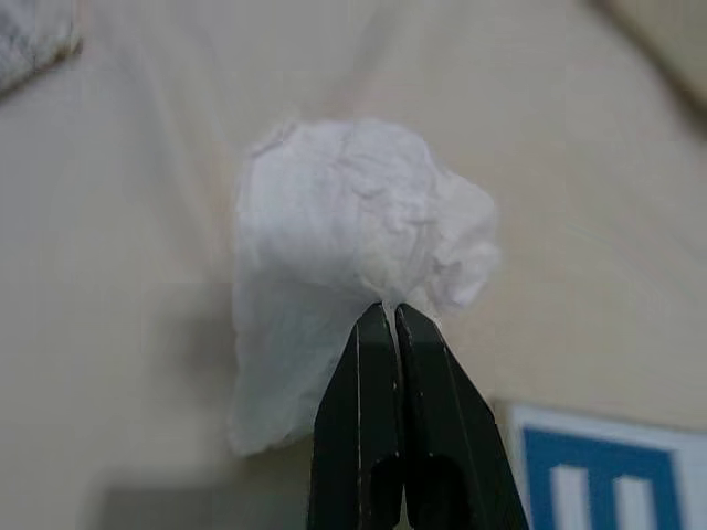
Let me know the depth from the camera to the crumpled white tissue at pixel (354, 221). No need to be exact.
11 cm.

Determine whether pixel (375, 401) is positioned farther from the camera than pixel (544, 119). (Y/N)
N.

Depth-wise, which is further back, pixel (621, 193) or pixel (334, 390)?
Pixel (621, 193).

